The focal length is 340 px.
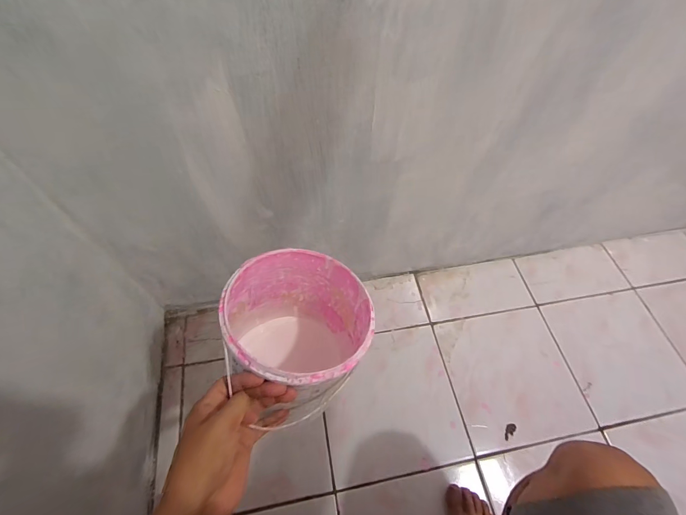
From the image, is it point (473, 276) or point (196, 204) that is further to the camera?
point (473, 276)

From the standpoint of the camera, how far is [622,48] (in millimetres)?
447

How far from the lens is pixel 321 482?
67.6 cm

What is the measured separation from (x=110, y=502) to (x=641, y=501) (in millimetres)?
689

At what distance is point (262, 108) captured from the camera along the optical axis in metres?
0.412

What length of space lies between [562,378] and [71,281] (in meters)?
1.007

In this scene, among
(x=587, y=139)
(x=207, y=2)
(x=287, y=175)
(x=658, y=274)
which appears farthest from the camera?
(x=658, y=274)

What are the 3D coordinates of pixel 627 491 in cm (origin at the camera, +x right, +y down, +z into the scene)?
(28.0, 23.0, 33.0)

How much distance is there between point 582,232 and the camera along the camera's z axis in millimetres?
941

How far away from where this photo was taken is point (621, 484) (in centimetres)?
33.3

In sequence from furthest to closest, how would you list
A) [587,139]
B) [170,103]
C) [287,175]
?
[587,139], [287,175], [170,103]

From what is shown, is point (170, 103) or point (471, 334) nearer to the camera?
point (170, 103)

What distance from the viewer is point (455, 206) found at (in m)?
0.699

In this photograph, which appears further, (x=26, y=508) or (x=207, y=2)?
(x=26, y=508)

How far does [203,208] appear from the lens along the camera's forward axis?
545mm

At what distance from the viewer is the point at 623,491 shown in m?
0.330

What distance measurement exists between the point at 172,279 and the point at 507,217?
754 mm

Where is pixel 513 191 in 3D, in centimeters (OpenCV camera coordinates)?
(35.5, -13.8, 70.0)

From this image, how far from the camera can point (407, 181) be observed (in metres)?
0.597

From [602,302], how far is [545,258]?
18.0 centimetres

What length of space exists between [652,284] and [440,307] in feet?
1.975

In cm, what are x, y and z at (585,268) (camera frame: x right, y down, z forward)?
(70.1, 3.2, 97.0)

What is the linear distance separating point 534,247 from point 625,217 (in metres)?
0.259
